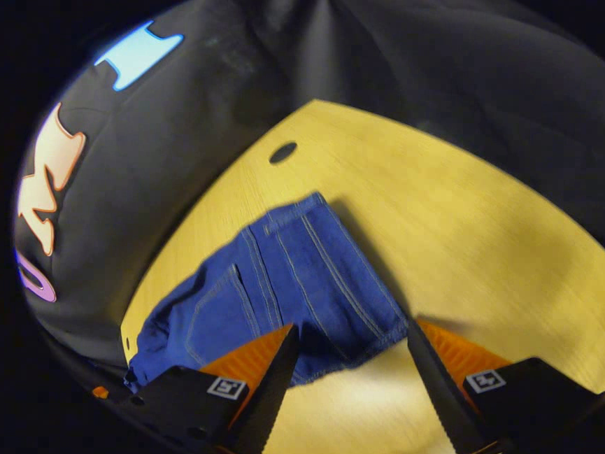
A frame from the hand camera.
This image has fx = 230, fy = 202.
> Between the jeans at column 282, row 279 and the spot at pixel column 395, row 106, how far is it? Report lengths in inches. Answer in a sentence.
Measured in 3D, the distance from the spot at pixel column 395, row 106 to the jeans at column 282, row 279 is 25.1 inches.
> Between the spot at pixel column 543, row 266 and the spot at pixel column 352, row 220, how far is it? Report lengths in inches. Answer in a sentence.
Measured in 3D, the distance from the spot at pixel column 352, row 220 to the spot at pixel column 543, row 266 is 6.8 inches.
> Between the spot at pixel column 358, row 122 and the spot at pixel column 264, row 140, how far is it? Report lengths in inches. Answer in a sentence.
Measured in 3D, the distance from the spot at pixel column 264, row 140 to the spot at pixel column 358, row 122 is 8.2 inches.
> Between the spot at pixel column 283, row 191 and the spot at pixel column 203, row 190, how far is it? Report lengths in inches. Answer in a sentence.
Measured in 3D, the distance from the spot at pixel column 203, row 190 to the spot at pixel column 283, row 191 is 9.9 inches.
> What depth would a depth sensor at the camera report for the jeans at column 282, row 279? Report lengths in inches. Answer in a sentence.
The jeans at column 282, row 279 appear at a camera distance of 7.0 inches.
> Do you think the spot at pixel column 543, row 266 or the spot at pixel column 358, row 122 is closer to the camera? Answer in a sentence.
Of the spot at pixel column 543, row 266 and the spot at pixel column 358, row 122, the camera is closer to the spot at pixel column 543, row 266.
